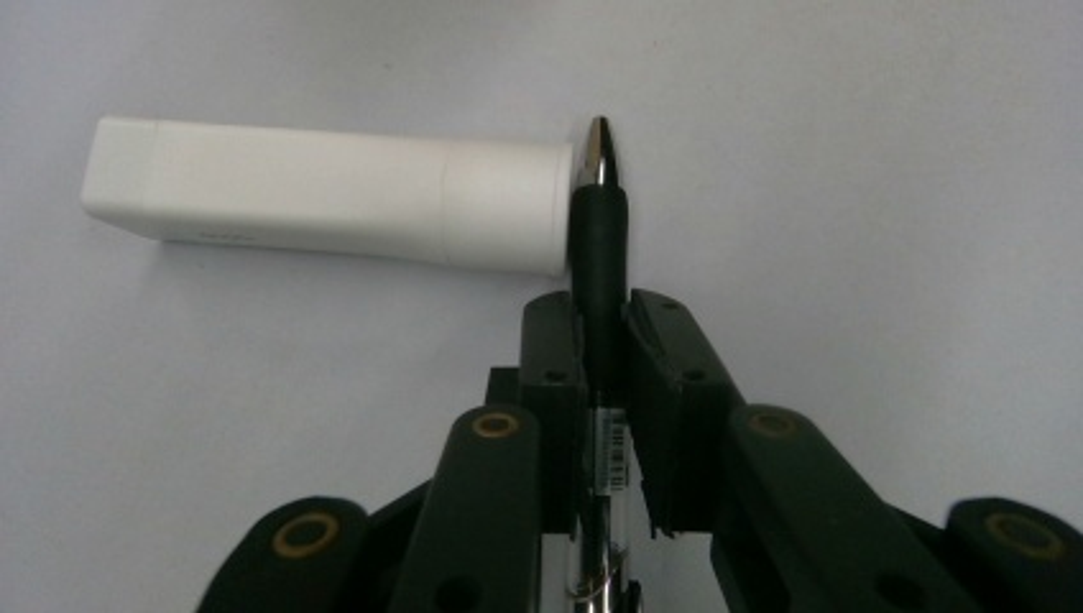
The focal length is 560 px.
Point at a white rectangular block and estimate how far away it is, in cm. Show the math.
Pixel: (323, 192)
Endpoints: (86, 175), (568, 210)
Apparent size = sqrt((568 - 86)^2 + (210 - 175)^2) = 483 px
Actual size: about 8.7 cm
Depth = focal length * actual size / apparent size = 560 * 8.7 / 483 = 10.1 cm
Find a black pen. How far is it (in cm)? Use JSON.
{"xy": [601, 215], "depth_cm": 9.2}
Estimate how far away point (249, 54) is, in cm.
12.5
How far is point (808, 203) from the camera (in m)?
0.12
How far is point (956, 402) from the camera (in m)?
0.11
